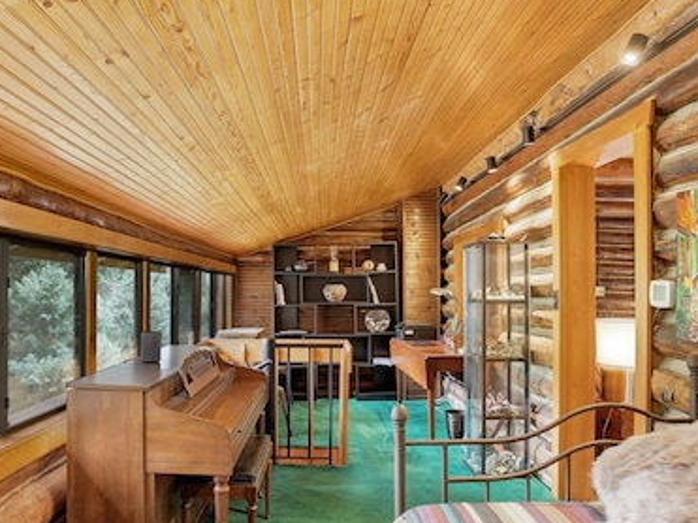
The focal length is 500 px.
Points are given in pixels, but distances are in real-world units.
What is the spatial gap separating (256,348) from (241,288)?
306 cm

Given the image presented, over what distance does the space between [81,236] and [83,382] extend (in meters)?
0.97

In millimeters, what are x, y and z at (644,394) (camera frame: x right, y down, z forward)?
(1455, 674, 2707)

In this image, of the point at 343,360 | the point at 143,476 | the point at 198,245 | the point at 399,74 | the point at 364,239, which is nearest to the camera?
the point at 143,476

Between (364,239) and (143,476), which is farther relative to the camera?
(364,239)

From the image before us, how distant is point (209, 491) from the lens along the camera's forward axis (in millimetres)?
2557

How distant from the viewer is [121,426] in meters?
2.14

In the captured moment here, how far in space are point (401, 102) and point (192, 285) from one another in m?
3.77

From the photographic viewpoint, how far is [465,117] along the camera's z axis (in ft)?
13.3

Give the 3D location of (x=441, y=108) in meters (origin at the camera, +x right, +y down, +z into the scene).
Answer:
(0.60, -1.03, 3.59)

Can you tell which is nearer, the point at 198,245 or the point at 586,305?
the point at 586,305

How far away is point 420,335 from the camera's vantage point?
6.01 m

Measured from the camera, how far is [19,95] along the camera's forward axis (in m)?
1.51

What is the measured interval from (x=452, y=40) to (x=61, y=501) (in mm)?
2927

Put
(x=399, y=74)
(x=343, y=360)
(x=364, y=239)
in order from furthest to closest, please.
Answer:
(x=364, y=239) > (x=343, y=360) > (x=399, y=74)

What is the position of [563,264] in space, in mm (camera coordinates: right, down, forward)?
(1394, 30, 3563)

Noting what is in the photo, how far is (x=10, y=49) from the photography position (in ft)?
4.23

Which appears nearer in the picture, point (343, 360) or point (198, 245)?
point (343, 360)

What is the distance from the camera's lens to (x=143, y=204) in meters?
3.33

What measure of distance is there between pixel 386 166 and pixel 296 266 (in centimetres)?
310

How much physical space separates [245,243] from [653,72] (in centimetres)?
490

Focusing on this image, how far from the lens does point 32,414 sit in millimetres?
2460

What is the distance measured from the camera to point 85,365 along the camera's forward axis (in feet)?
9.92
